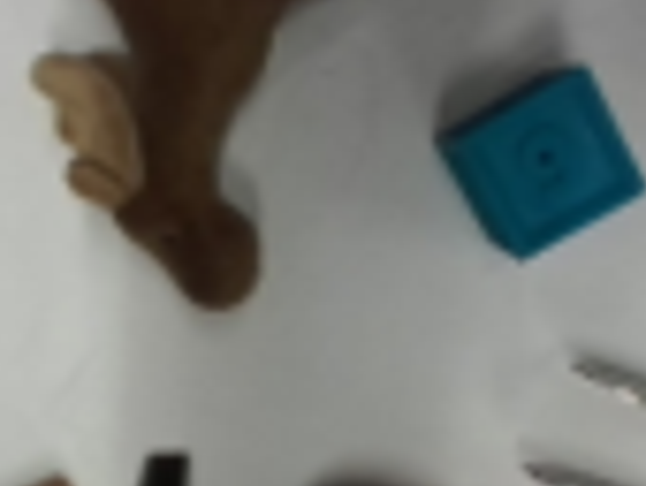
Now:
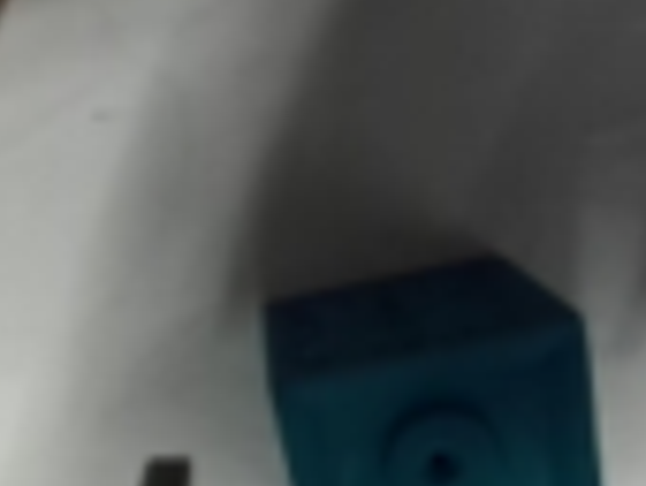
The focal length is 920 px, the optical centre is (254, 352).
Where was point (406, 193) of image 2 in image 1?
[487, 57]
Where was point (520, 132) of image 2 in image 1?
[534, 7]
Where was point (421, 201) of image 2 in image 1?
[496, 58]
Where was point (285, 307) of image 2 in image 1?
[445, 132]
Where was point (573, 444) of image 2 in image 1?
[604, 125]
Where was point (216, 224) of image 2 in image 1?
[398, 104]
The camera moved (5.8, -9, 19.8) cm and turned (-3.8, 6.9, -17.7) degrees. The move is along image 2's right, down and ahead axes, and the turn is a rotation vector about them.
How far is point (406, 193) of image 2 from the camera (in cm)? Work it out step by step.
Same point in image 1: (487, 57)
Lens distortion: small
Corrected for the turn = (487, 57) rotated by (3.8, -6.9, 17.7) degrees = (464, 67)
Disparity in y = 67 - 193 = -126 px
Pixels from centre = 67 - 352 = -285 px
Depth = (focal length × move down - pixels from centre × move ahead) / disparity = (920 × (-9) - (-285) × 19.8) / (-126) = (-8280 - (-5643)) / (-126) = -2637 / (-126) = 20.9 cm
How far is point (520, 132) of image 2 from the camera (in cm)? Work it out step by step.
Same point in image 1: (534, 7)
Lens distortion: small
Corrected for the turn = (534, 7) rotated by (3.8, -6.9, 17.7) degrees = (522, 35)
Disparity in y = 35 - 132 = -97 px
Pixels from centre = 35 - 352 = -317 px
Depth = (focal length × move down - pixels from centre × move ahead) / disparity = (920 × (-9) - (-317) × 19.8) / (-97) = (-8280 - (-6276.6)) / (-97) = -2003.4 / (-97) = 20.7 cm
